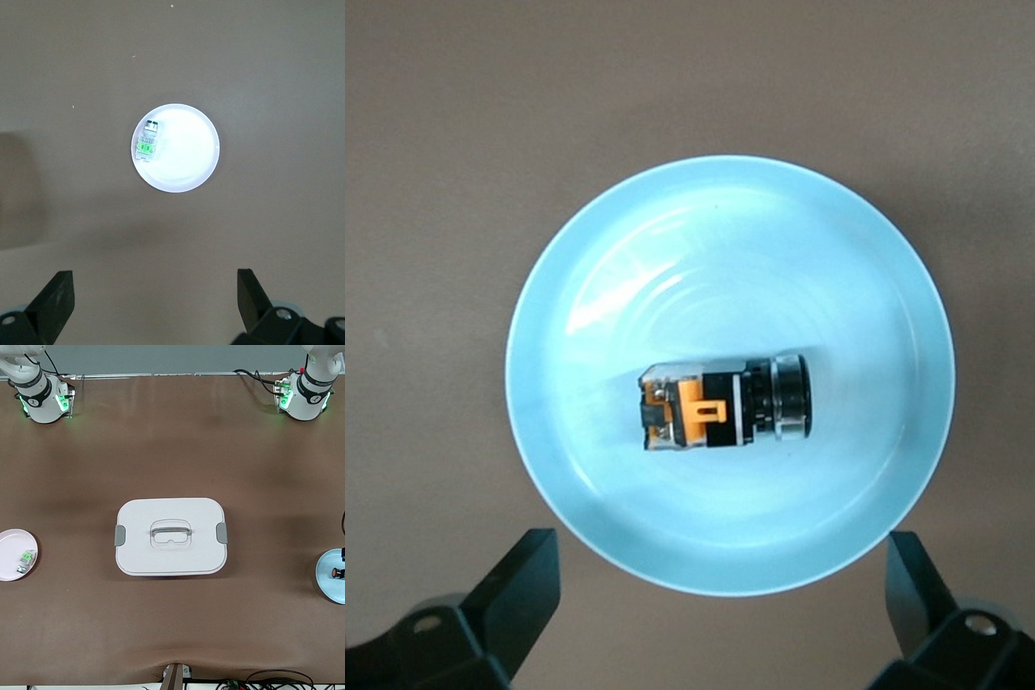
Please give the horizontal and the vertical move that line up the jaws with the orange switch at (719, 408).
[A] left 0.004 m, up 0.036 m
[B] left 0.004 m, down 0.036 m
A
With 0.1 m more along my pointing direction, would I still be short of the orange switch at (719, 408)?
[A] Yes
[B] No
B
